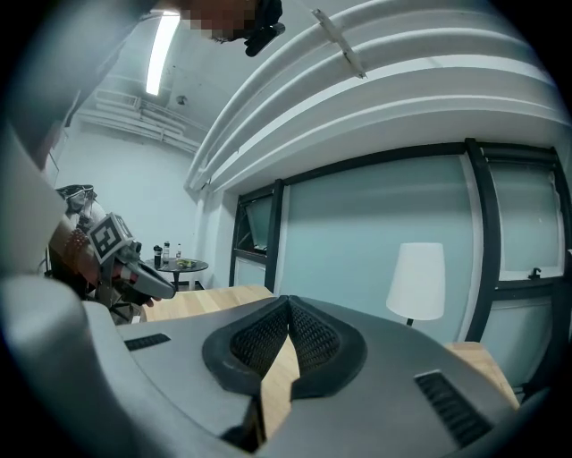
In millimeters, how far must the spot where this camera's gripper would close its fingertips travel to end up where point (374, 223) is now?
943

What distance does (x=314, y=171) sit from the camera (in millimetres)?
1156

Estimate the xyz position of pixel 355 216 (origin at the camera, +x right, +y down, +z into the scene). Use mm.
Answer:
(498, -99, 925)

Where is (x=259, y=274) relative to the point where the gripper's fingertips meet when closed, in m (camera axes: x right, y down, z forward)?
(-0.331, 0.488, 1.458)

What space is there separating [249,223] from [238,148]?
1.136m

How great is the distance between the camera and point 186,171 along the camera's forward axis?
2140 millimetres

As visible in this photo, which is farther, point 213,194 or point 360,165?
point 213,194

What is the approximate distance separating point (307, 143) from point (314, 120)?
0.624 ft

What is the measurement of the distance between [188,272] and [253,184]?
1.255 metres

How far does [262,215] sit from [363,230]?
130.0cm

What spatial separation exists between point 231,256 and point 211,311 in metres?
1.540

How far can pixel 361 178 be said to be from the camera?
91.6cm

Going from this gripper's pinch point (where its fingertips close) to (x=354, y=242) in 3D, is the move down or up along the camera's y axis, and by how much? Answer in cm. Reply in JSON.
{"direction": "down", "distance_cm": 4.3}

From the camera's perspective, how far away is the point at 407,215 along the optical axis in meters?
0.684

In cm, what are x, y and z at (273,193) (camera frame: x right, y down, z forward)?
(-15.1, -39.6, 145.2)

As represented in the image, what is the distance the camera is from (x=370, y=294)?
77.3cm

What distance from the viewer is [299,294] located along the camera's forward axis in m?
1.166

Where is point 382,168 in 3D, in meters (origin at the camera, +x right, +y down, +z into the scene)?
(0.691, -0.441, 0.806)

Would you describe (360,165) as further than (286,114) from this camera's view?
Yes

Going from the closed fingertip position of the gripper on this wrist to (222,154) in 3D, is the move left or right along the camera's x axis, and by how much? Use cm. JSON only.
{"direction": "left", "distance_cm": 69.2}

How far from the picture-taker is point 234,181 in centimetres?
165.6

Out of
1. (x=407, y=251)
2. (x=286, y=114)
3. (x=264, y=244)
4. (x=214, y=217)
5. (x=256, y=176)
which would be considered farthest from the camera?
(x=214, y=217)

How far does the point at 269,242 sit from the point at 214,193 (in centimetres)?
166.6

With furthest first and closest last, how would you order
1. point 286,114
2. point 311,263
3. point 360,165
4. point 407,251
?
1. point 311,263
2. point 360,165
3. point 286,114
4. point 407,251

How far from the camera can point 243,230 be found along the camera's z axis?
2.063 metres

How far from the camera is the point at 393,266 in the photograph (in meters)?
0.705

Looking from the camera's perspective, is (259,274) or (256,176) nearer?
(256,176)
